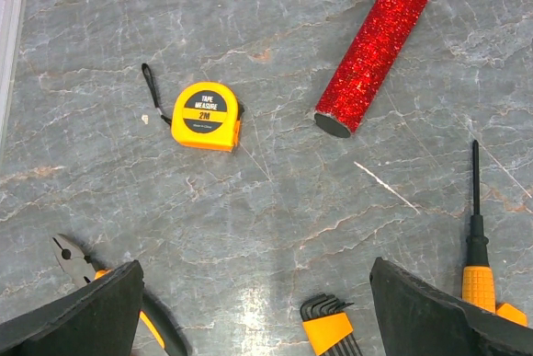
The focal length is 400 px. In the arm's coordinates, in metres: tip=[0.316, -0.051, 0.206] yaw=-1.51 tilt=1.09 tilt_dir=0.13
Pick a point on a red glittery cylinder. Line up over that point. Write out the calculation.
Red glittery cylinder: pixel (377, 45)
Going straight down, the gripper lands at: (292, 288)
Gap right in the picture ≈ 0.077 m
Gap up in the picture ≈ 0.194 m
Picture right, in the arm's axes = (cos(yaw), sin(yaw)) = (cos(-1.51), sin(-1.51)) = (0.061, -0.998)
Picture up, in the arm's axes = (-sin(yaw), cos(yaw)) = (0.998, 0.061)
Move = gap right * picture right + gap up * picture up = 0.077 * (0.061, -0.998) + 0.194 * (0.998, 0.061) = (0.198, -0.065) m
Goal = tip + move = (0.316, -0.051) + (0.198, -0.065) = (0.514, -0.116) m
Distance to move = sqrt(0.198^2 + (-0.065)^2) = 0.208 m
Lined up to begin with (within 0.02 m)? 0.208 >= 0.02, so no
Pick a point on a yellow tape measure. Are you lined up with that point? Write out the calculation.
Yellow tape measure: pixel (203, 123)
Going straight down, the gripper lands at: (292, 288)
Gap right in the picture ≈ -0.072 m
Gap up in the picture ≈ 0.142 m
Picture right, in the arm's axes = (cos(yaw), sin(yaw)) = (cos(-1.51), sin(-1.51)) = (0.061, -0.998)
Picture up, in the arm's axes = (-sin(yaw), cos(yaw)) = (0.998, 0.061)
Move = gap right * picture right + gap up * picture up = -0.072 * (0.061, -0.998) + 0.142 * (0.998, 0.061) = (0.137, 0.081) m
Goal = tip + move = (0.316, -0.051) + (0.137, 0.081) = (0.453, 0.030) m
Distance to move = sqrt(0.137^2 + 0.081^2) = 0.159 m
Lined up (within 0.02 m)? 0.159 >= 0.02, so no
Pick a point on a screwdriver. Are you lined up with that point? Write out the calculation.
Screwdriver: pixel (476, 275)
Going straight down, the gripper lands at: (292, 288)
Gap right in the picture ≈ 0.142 m
Gap up in the picture ≈ 0.007 m
Picture right, in the arm's axes = (cos(yaw), sin(yaw)) = (cos(-1.51), sin(-1.51)) = (0.061, -0.998)
Picture up, in the arm's axes = (-sin(yaw), cos(yaw)) = (0.998, 0.061)
Move = gap right * picture right + gap up * picture up = 0.142 * (0.061, -0.998) + 0.007 * (0.998, 0.061) = (0.016, -0.141) m
Goal = tip + move = (0.316, -0.051) + (0.016, -0.141) = (0.332, -0.192) m
Distance to move = sqrt(0.016^2 + (-0.141)^2) = 0.142 m
Lined up (within 0.02 m)? 0.142 >= 0.02, so no
